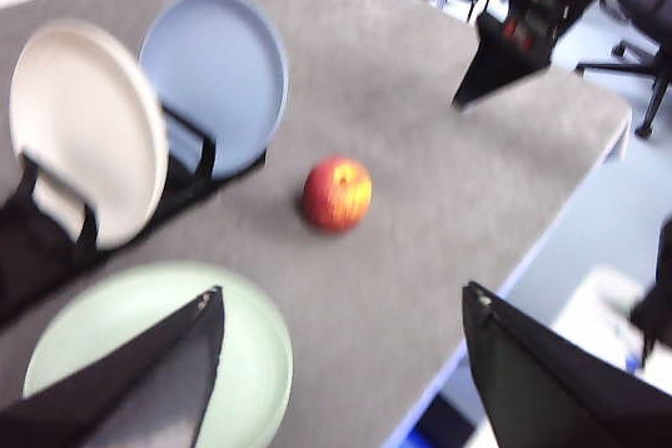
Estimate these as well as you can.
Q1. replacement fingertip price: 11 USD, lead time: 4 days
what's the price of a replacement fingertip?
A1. 11 USD

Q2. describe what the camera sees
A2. A blurry view of a grey tabletop with a red and yellow apple, a pale green plate lying flat, and a cream and a blue plate standing in a black rack, with dark gripper fingers at the bottom.

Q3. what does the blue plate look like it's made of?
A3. It looks like matte plastic or ceramic, hard to tell which.

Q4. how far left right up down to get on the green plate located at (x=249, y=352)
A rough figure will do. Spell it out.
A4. left eight centimetres, then down twenty-three centimetres

